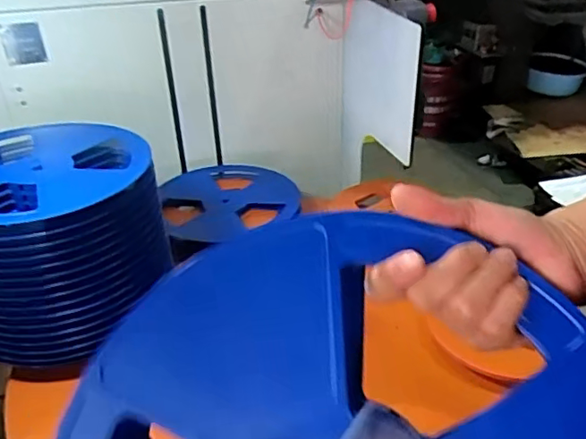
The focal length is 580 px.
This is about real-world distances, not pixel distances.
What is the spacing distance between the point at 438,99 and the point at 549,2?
65.6cm

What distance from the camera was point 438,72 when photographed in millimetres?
2707

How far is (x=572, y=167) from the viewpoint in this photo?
227.5 cm

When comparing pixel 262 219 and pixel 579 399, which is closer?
pixel 579 399

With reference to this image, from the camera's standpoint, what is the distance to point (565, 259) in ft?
1.040

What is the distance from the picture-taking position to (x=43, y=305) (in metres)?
0.897

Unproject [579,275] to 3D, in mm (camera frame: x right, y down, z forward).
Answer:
(167, 33, 317)

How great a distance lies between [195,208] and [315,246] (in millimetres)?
972

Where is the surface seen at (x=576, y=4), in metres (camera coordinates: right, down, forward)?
(1.257, -0.955, 2.415)

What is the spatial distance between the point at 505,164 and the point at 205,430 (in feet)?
8.126

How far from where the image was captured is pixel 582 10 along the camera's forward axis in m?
2.425

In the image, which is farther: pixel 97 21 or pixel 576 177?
pixel 576 177

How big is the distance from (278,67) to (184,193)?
0.434m

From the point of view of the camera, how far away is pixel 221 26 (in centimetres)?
137.4

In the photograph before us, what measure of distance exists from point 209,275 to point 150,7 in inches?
41.64

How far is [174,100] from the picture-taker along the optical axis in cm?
139.2

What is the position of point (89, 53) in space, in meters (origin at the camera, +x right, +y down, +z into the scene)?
(-0.422, -0.350, 1.274)

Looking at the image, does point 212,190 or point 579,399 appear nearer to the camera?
point 579,399

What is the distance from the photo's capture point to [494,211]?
33.7cm

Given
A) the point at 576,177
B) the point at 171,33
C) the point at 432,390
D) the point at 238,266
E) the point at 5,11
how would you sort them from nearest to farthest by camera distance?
the point at 238,266
the point at 432,390
the point at 5,11
the point at 171,33
the point at 576,177

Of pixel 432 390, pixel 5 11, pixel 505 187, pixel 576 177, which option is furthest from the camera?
pixel 505 187

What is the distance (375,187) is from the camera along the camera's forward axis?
134.5 centimetres

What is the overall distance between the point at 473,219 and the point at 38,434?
727mm
